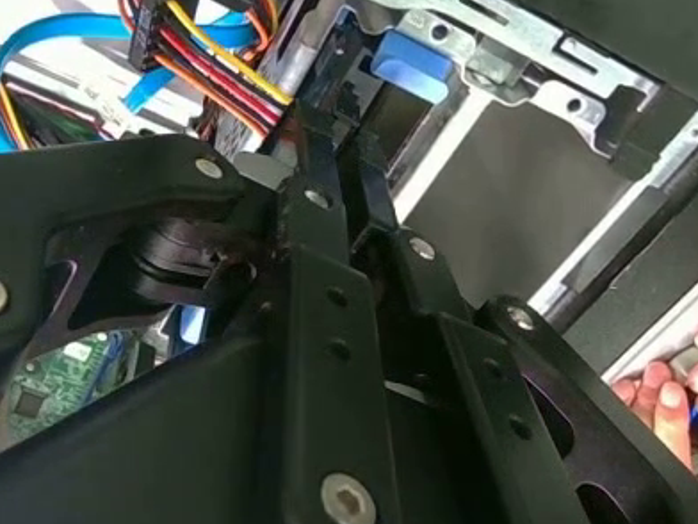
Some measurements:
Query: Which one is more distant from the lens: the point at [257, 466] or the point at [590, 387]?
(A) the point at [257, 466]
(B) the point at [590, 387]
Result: (B) the point at [590, 387]
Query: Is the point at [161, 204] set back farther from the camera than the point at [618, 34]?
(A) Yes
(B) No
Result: (B) No
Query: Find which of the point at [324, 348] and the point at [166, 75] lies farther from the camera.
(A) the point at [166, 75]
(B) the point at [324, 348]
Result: (A) the point at [166, 75]
